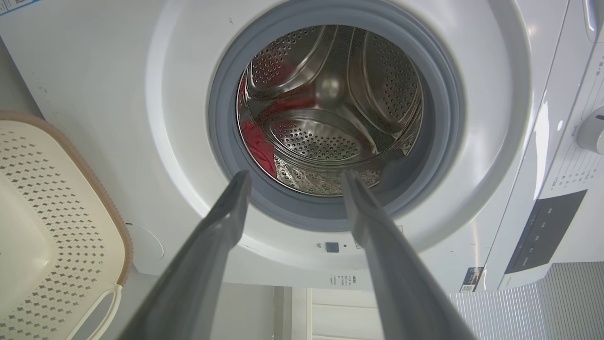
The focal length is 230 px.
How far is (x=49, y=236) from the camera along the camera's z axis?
0.369 meters

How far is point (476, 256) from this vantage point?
0.366 m

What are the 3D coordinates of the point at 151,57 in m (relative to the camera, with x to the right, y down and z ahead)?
(-0.193, -0.139, 0.295)

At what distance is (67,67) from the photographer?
1.041ft

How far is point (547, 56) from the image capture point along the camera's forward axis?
23.1cm

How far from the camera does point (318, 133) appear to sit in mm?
758

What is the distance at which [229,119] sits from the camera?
1.167ft

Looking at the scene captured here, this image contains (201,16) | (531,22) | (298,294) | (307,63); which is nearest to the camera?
(531,22)

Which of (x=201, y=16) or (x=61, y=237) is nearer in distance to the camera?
(x=201, y=16)

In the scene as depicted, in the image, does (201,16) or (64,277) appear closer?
(201,16)

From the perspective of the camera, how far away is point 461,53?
10.18 inches

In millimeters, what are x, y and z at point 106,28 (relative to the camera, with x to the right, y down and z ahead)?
(-246, -174, 283)

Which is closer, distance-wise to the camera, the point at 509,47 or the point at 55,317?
the point at 509,47

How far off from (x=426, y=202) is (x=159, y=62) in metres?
0.431

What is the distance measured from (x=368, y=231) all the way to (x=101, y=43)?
400 millimetres

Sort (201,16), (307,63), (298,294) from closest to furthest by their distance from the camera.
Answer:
(201,16) < (307,63) < (298,294)

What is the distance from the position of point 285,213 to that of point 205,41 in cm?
28.4

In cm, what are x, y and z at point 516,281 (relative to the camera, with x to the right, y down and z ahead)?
(38.4, 20.8, 39.1)

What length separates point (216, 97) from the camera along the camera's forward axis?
324 mm

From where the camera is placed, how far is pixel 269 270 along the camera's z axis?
0.448 m

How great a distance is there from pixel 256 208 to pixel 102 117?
0.916 ft

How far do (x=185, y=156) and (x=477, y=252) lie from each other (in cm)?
49.7

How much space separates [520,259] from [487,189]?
169 mm
